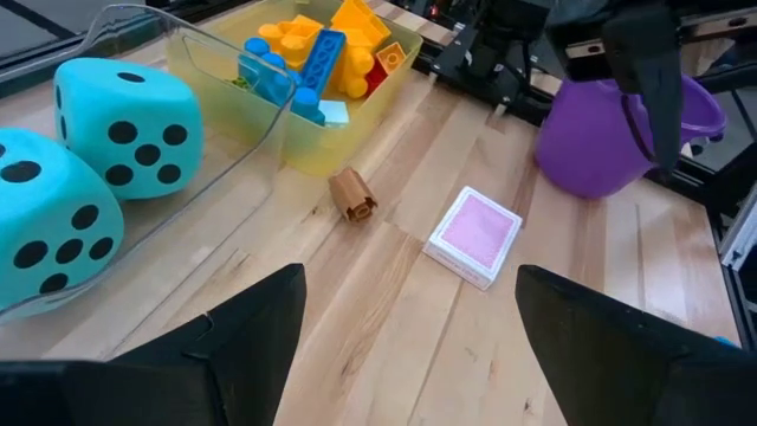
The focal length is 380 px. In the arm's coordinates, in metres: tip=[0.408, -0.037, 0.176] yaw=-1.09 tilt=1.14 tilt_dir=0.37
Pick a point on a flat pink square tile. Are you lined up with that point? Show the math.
Flat pink square tile: at (476, 233)
Where the gripper would land if it went straight down: below the image
Gap right in the image ≈ 0.118 m
Gap up in the image ≈ 0.178 m
Image right, in the arm's axes = (cos(yaw), sin(yaw)) = (cos(-1.09), sin(-1.09)) = (0.462, -0.887)
Image up, in the arm's axes = (-sin(yaw), cos(yaw)) = (0.887, 0.462)
Move = gap right * image right + gap up * image up = 0.118 * (0.462, -0.887) + 0.178 * (0.887, 0.462) = (0.212, -0.022) m
Target = tip + move = (0.408, -0.037) + (0.212, -0.022) = (0.620, -0.059) m
Length of the move = sqrt(0.212^2 + (-0.022)^2) = 0.213 m
Lined up (within 0.02 m)? 0.213 >= 0.02, so no
